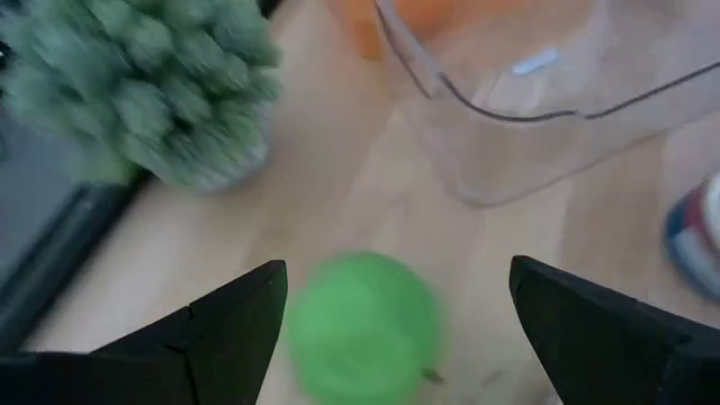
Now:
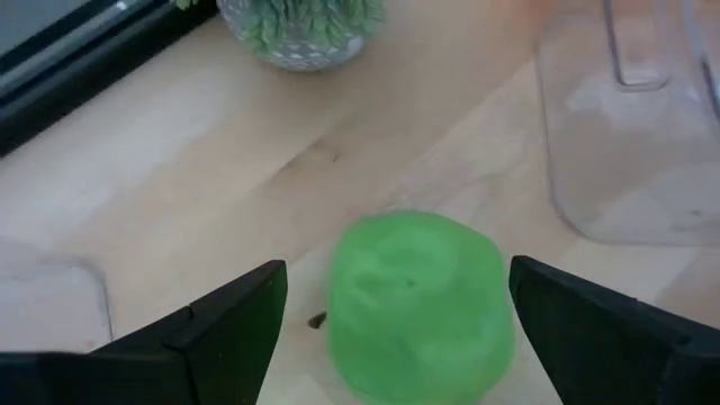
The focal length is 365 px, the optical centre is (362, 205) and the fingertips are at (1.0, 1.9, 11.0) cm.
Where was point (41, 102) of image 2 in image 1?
[55, 277]
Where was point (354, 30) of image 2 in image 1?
[256, 143]
